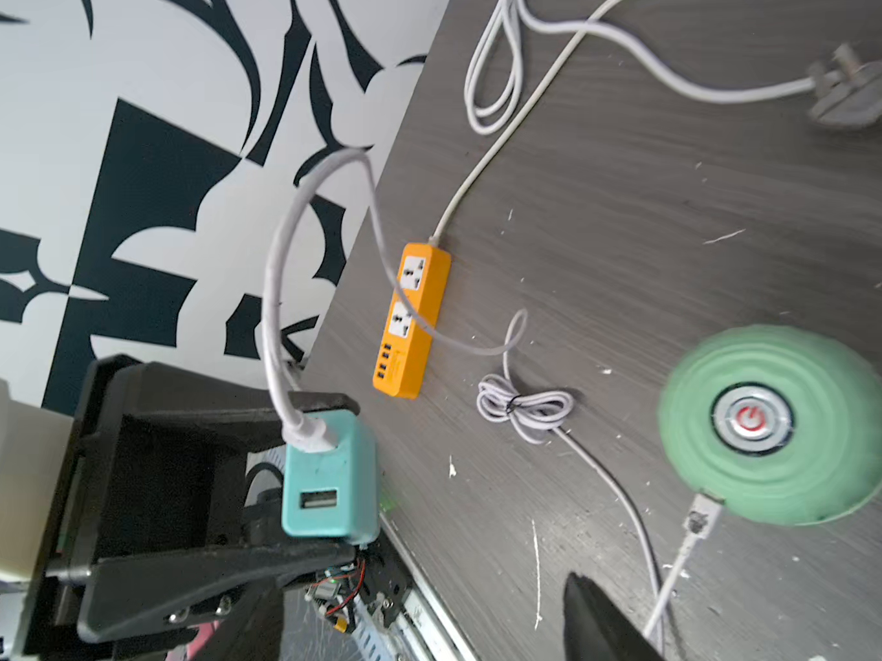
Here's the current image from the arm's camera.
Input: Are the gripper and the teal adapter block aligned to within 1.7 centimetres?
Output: no
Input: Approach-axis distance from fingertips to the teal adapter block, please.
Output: around 4.7 centimetres
